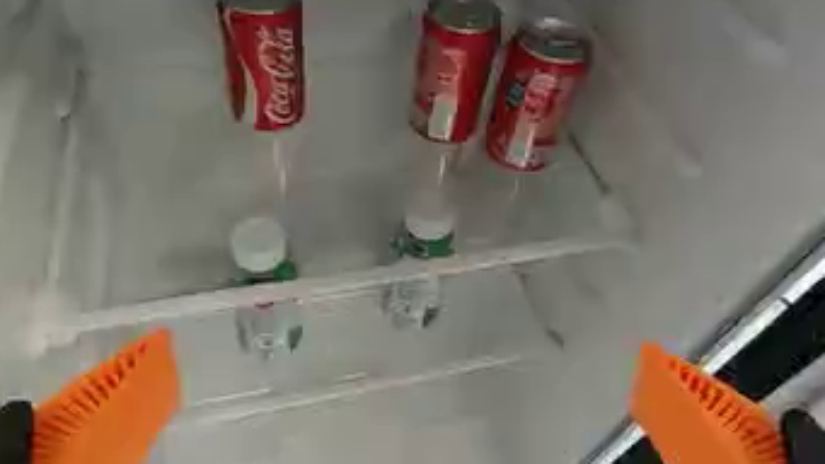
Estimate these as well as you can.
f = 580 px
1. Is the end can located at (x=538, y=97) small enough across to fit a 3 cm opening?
no
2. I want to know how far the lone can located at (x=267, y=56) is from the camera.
40.2 cm
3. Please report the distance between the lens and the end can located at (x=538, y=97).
40.6 cm
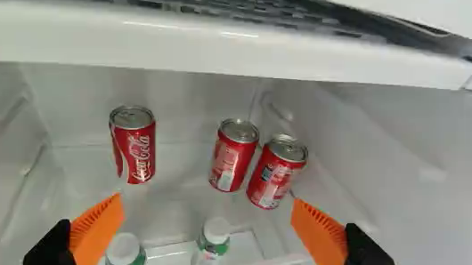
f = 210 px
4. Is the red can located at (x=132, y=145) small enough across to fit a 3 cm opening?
no
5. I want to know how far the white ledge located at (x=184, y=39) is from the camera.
6.9 cm
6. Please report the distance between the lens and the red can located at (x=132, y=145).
27.2 cm
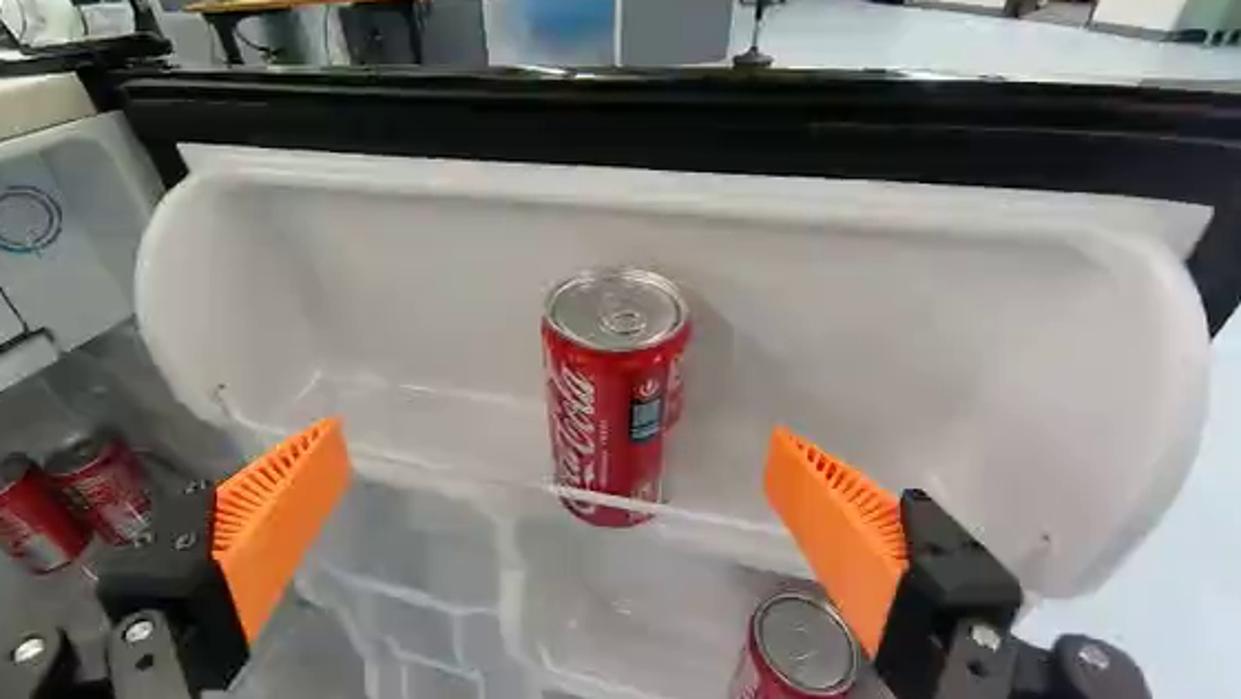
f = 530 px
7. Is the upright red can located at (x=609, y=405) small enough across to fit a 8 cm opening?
yes
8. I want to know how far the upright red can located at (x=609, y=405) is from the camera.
19.0 cm
